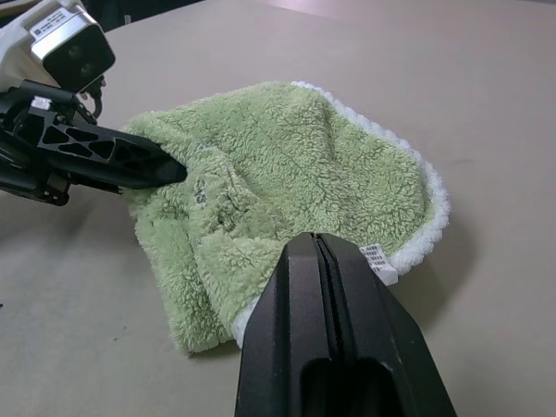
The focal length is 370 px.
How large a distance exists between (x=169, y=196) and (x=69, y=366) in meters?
0.088

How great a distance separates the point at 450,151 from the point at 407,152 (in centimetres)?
8.2

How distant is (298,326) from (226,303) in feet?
0.175

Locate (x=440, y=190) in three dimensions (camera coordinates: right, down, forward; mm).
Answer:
(73, -8, 164)

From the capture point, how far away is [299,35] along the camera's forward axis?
439mm

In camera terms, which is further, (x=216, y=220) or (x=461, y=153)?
(x=461, y=153)

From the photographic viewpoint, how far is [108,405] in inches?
5.79

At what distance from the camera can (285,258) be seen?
7.7 cm

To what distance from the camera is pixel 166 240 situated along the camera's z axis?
0.543 ft

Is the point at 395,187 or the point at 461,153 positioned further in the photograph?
the point at 461,153

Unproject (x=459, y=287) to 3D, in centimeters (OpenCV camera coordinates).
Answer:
(8.0, 3.5, 16.1)

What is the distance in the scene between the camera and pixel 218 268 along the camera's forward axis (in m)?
0.124

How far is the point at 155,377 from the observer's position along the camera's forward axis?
0.501ft

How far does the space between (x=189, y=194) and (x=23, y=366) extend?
10.9 cm

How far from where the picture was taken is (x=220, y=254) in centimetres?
12.8

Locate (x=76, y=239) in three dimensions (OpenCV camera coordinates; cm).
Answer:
(-12.1, 1.9, 21.7)

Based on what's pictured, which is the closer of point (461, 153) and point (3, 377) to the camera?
point (3, 377)

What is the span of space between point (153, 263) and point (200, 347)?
0.044m

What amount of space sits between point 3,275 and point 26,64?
11.8 cm

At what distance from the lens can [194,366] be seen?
15.4 centimetres

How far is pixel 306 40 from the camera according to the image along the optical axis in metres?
0.425
